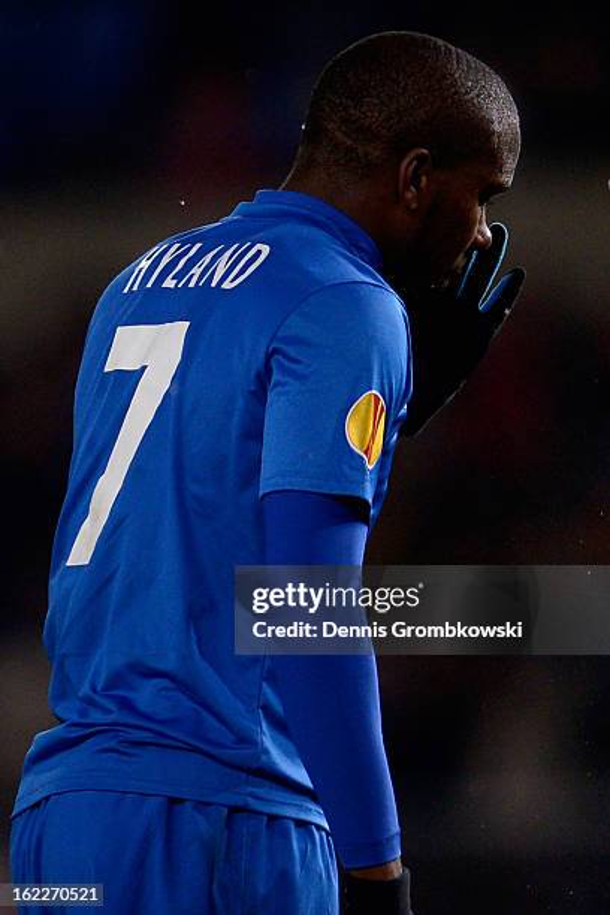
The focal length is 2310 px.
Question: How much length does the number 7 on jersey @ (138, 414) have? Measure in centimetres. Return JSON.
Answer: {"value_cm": 24}

